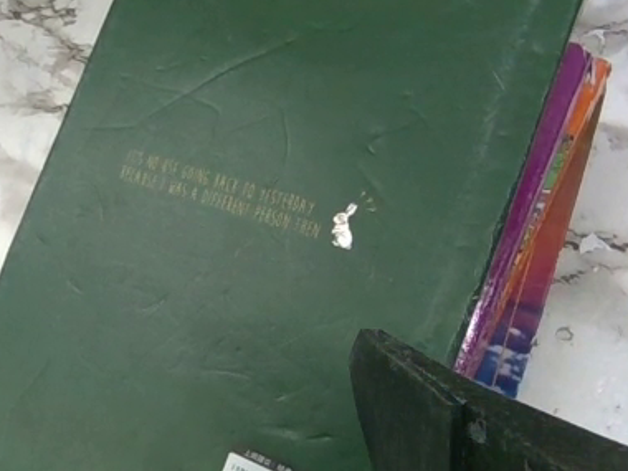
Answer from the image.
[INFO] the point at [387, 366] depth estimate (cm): 13
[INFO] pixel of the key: not found
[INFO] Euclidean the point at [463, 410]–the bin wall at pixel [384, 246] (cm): no bin wall in view
